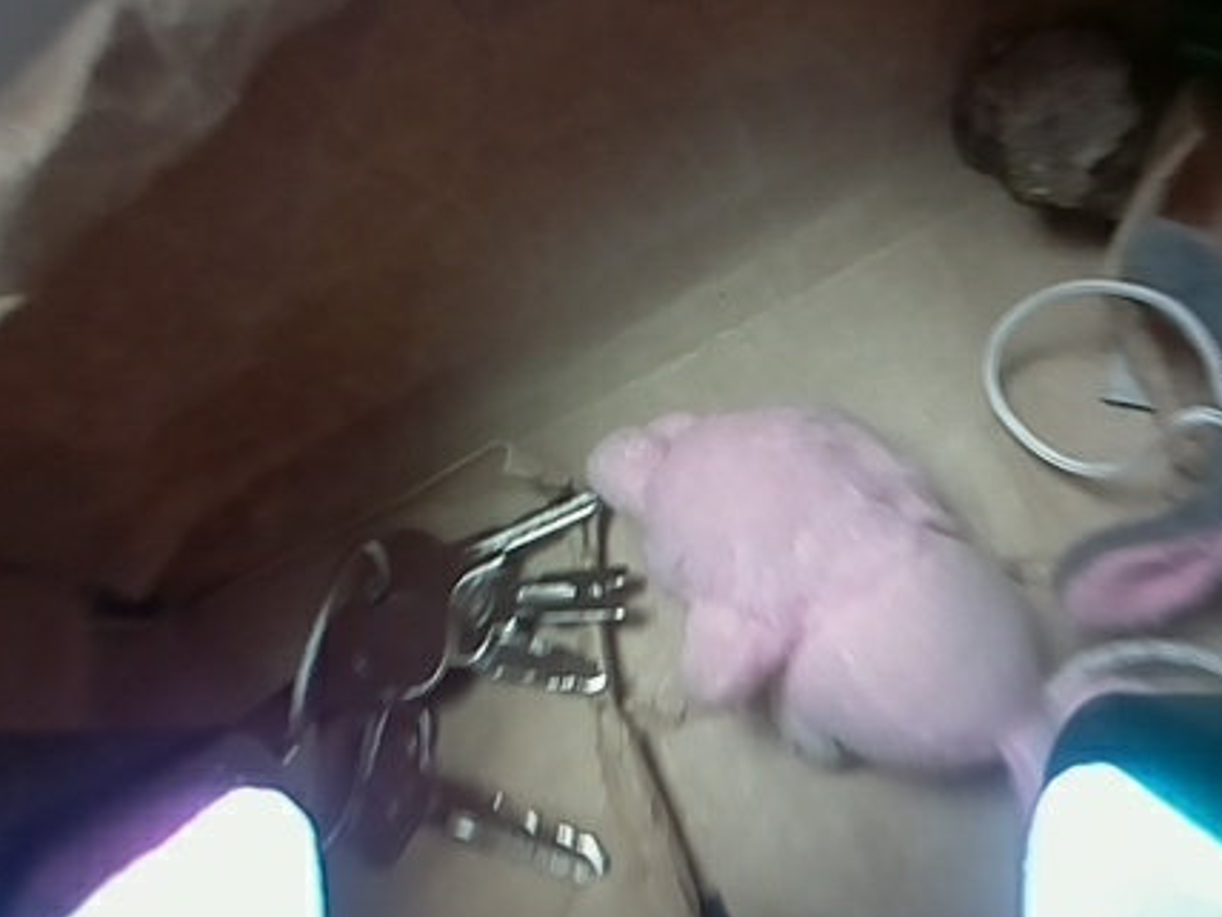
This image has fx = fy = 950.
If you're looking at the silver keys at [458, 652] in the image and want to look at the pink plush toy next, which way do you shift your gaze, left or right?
Right.

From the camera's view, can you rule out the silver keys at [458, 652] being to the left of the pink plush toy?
No.

